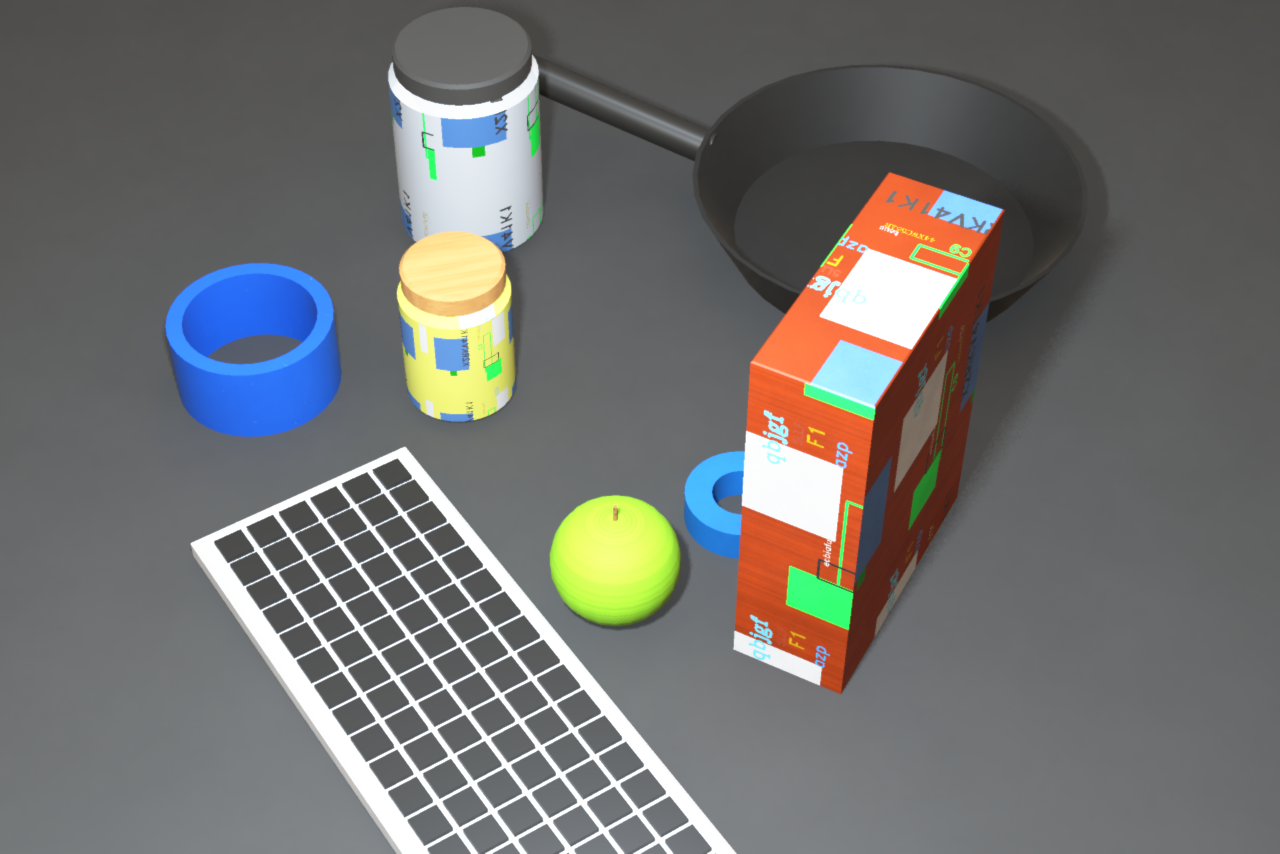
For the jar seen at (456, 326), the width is 6 cm.
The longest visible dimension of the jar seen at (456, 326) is 11 cm.
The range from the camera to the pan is 137 cm.
